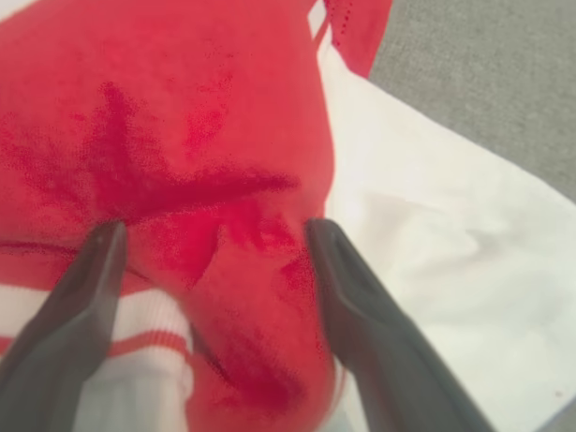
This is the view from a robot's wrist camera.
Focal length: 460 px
[request] what depth is pixel (x=471, y=91) at
In centimeters, please. Leave out the unit.
[reply] 15.2
[request] How much distance separates the camera from pixel (x=414, y=88) (centimeters)? Leave out the unit.
[reply] 14.6
[request] Give me the depth of pixel (x=454, y=21). In centimeters, please. Leave out the unit.
[reply] 16.8
[request] From the camera, how far is pixel (x=365, y=164) (centimeters)? Leave out the unit.
[reply] 13.0
[request] depth of pixel (x=355, y=118)
In centimeters, please. Leave out the unit.
[reply] 13.5
[request] How much is the distance from pixel (x=355, y=118) to pixel (x=365, y=164) (centimeters)? Leave out the unit.
[reply] 1.5
[request] Pixel (x=454, y=55) from pixel (x=414, y=88), distance (centimeters)? Leave out the unit.
[reply] 2.5
[request] Check: pixel (x=454, y=55) nearer than 30 centimeters to camera?
[reply] yep
